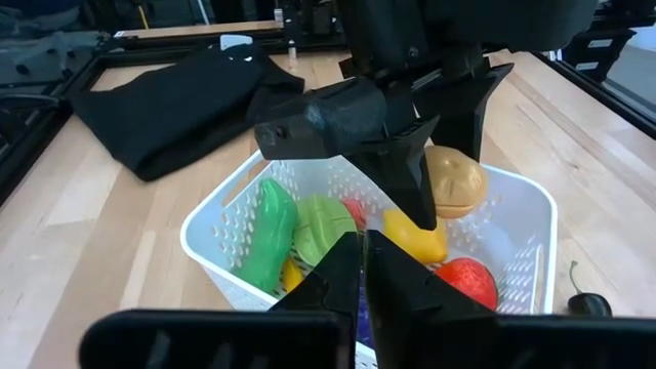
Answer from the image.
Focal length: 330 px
What's the forward offset of the potato located at column 457, row 183 from the fingertips along the tool axis?
[a] 10 centimeters
[b] 7 centimeters
[c] 5 centimeters
b
hand lined up w/ the potato located at column 457, row 183 to within 4 centimeters?
[a] No
[b] Yes
a
